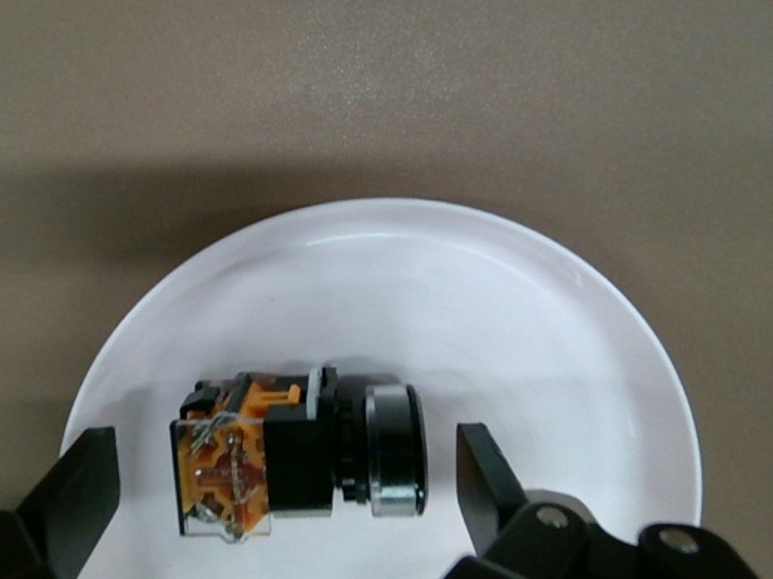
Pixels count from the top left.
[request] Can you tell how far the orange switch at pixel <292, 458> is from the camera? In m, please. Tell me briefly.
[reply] Around 0.151 meters.
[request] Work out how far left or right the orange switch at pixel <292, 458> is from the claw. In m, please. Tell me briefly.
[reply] Roughly 0.002 meters right.
